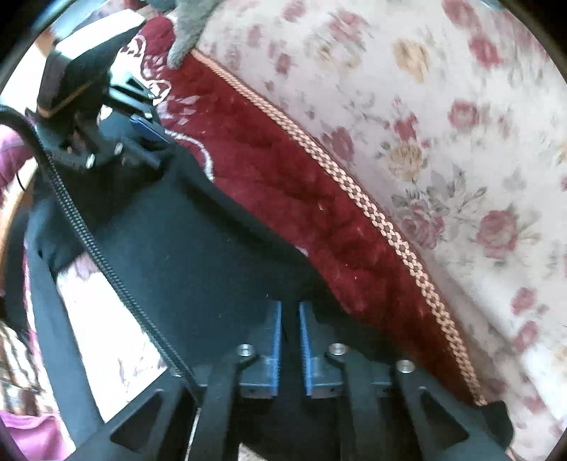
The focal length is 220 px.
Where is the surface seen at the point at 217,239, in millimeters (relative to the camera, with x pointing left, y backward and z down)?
(46, -147, -7)

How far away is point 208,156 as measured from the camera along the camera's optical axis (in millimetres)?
181

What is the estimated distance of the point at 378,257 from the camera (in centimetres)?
14.2

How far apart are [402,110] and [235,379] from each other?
187mm

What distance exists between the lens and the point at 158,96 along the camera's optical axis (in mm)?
246

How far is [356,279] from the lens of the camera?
14.3 centimetres

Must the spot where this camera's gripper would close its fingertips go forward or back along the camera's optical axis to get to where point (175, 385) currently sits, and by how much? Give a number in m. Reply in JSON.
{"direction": "back", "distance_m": 0.072}

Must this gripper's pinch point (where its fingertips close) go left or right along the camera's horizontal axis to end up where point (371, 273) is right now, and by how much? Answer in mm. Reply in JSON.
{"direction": "right", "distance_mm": 60}

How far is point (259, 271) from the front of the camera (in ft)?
0.462

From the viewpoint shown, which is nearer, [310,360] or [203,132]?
[310,360]

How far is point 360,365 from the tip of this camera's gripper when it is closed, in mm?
68

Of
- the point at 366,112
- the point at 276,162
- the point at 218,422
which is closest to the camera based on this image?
the point at 218,422

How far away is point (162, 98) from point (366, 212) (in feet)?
1.094

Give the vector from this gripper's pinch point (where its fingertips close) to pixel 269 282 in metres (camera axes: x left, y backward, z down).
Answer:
(0.010, -0.008, -0.016)

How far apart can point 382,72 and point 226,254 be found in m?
0.182

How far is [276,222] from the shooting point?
15.6 centimetres

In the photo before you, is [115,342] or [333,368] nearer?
[333,368]

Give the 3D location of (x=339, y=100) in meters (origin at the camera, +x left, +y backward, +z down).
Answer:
(-0.045, -0.143, -0.120)

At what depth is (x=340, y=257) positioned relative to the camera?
0.488 ft

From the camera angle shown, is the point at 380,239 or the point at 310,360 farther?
the point at 380,239

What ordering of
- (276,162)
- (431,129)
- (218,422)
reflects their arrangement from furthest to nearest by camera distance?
(276,162)
(431,129)
(218,422)

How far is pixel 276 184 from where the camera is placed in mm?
167

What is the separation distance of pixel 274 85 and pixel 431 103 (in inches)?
5.77

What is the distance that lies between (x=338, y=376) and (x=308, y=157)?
15.6 centimetres

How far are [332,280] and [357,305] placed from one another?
0.081ft

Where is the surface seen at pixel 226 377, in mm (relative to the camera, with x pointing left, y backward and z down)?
(19, -61, 42)

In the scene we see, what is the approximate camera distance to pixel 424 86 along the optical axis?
10.3cm
